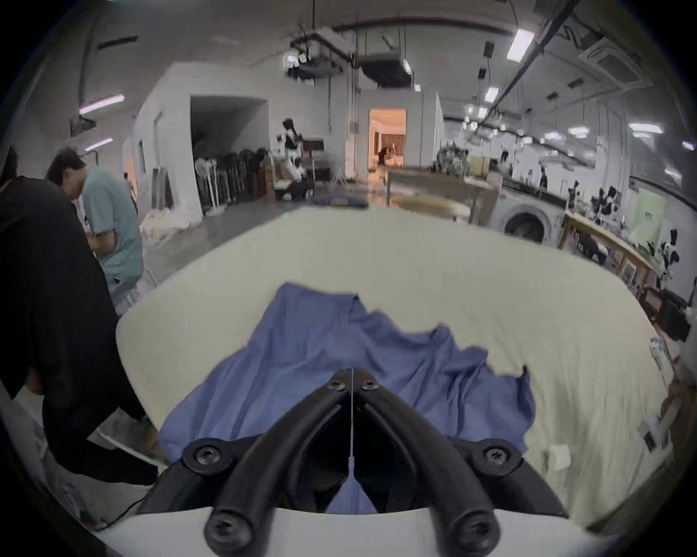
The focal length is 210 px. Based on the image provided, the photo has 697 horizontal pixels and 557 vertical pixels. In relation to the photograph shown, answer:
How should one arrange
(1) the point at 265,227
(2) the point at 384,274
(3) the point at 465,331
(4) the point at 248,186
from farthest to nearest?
(4) the point at 248,186 → (1) the point at 265,227 → (2) the point at 384,274 → (3) the point at 465,331

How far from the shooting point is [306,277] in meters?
0.459

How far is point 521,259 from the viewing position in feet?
1.976

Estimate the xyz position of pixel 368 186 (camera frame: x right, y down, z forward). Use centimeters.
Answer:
(50.3, -238.1, 496.9)

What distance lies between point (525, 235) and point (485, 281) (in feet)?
4.111

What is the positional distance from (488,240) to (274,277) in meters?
0.819

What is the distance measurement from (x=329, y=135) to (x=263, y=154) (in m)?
2.596

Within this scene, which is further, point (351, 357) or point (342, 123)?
point (342, 123)

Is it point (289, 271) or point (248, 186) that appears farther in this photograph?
point (248, 186)

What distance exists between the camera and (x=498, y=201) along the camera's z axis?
1.142m

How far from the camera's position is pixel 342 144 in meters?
5.122

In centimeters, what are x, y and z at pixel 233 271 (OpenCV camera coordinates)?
(-28.8, -1.9, 46.9)

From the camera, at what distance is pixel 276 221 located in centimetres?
75.5

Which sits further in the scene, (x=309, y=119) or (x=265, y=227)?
(x=309, y=119)

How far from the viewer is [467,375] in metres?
0.244

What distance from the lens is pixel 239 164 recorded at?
12.257ft

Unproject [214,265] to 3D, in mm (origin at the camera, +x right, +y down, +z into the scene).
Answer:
(-369, -38, 492)

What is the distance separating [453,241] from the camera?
682 mm

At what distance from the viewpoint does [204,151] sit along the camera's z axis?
4.101m

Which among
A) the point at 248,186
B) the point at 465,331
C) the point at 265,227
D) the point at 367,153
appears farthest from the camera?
the point at 367,153

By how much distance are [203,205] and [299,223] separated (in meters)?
3.786

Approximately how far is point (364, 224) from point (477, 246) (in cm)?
43.3

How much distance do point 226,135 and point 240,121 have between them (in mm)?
658
